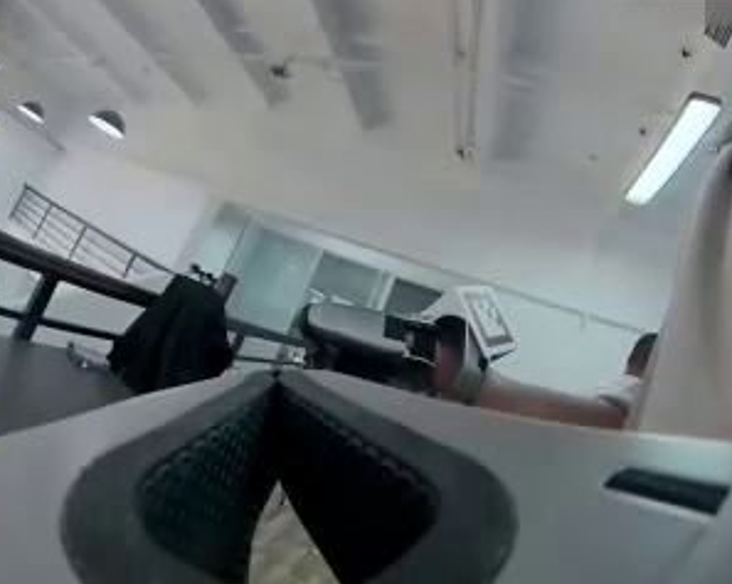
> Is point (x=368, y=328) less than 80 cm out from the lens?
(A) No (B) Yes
B
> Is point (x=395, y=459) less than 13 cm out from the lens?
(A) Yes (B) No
A
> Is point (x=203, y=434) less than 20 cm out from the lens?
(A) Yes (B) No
A
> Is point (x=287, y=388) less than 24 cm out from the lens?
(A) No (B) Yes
B
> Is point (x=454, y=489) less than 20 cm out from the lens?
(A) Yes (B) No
A
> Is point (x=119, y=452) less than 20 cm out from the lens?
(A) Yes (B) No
A
